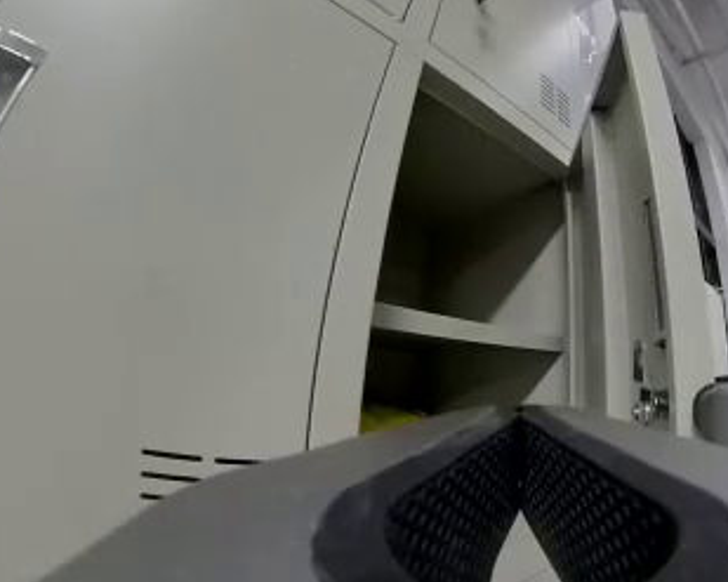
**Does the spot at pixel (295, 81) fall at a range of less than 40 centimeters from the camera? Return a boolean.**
True

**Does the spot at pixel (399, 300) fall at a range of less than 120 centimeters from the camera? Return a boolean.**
True

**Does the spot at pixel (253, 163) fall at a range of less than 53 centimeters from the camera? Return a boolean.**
True

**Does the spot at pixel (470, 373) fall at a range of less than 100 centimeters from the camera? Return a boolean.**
True

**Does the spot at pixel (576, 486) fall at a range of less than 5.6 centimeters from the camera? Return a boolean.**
False

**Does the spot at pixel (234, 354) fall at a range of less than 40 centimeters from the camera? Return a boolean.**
True

